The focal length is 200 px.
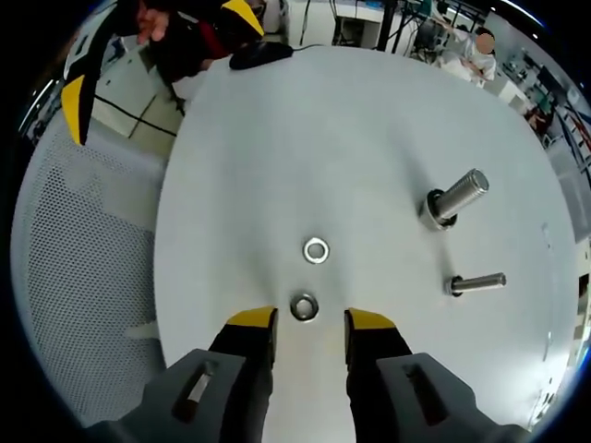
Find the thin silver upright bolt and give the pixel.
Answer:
(475, 282)

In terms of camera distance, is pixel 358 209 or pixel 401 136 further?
pixel 401 136

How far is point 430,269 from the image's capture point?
135 millimetres

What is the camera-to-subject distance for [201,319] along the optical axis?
0.409 ft

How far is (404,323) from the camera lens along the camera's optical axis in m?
0.122

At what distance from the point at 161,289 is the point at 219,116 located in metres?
0.199

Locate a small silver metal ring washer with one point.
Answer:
(304, 305)

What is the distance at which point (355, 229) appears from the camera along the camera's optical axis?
0.147m

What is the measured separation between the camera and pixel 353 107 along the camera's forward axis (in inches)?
7.71

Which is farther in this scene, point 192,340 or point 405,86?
point 405,86

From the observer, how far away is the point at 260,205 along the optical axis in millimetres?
155

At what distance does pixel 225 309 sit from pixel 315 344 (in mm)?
70

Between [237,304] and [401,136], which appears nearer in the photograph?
[237,304]

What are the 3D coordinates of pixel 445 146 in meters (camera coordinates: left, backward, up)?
(-0.177, -0.181, 0.099)

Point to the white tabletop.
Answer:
(277,138)

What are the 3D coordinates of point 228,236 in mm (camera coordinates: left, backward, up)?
(58, -146, -8)

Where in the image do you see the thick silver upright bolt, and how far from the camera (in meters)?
[452, 198], 0.111 meters

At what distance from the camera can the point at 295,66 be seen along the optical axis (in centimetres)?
23.4

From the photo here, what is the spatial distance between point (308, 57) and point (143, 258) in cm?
38.1

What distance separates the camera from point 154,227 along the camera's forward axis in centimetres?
15.9

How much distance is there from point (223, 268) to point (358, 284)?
0.334 ft
